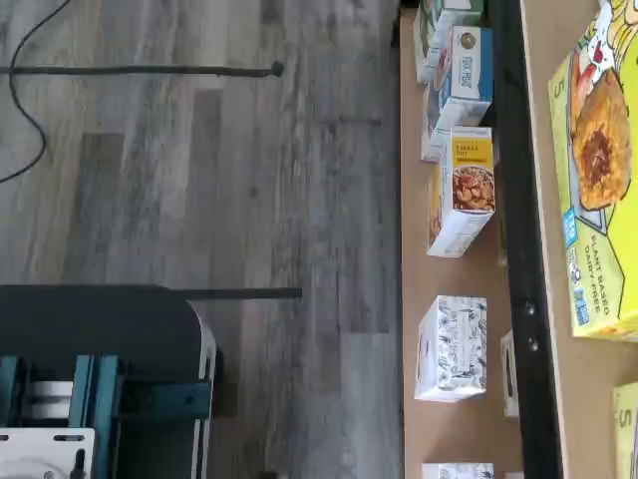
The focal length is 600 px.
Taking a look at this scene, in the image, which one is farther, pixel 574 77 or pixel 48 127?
pixel 48 127

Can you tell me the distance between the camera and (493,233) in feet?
3.393

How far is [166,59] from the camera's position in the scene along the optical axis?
122.3 cm

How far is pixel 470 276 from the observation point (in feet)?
3.321

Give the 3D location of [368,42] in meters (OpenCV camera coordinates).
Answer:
(0.084, -0.426, 1.239)

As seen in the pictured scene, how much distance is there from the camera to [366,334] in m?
1.035

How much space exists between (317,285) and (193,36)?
59.1 cm

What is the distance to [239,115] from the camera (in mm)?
1177

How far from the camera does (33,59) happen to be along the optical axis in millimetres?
1229

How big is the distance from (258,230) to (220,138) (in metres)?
0.205

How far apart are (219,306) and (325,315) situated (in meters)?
0.186

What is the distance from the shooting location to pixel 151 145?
115.9 centimetres

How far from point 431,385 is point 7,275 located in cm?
78.3

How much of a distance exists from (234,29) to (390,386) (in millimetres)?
783

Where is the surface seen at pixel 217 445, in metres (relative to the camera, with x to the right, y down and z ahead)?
(-0.180, 0.319, 0.988)

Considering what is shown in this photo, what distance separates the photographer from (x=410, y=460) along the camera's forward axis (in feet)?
2.978

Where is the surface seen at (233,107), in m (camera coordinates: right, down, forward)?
(-0.184, -0.281, 1.183)

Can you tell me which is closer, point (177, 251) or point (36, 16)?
point (177, 251)

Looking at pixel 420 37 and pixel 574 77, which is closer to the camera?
pixel 574 77

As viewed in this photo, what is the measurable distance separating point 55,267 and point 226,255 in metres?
0.309

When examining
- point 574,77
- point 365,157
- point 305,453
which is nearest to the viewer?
point 574,77

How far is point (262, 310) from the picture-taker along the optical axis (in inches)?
41.34

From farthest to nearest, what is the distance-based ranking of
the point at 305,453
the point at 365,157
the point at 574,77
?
the point at 365,157 > the point at 305,453 > the point at 574,77
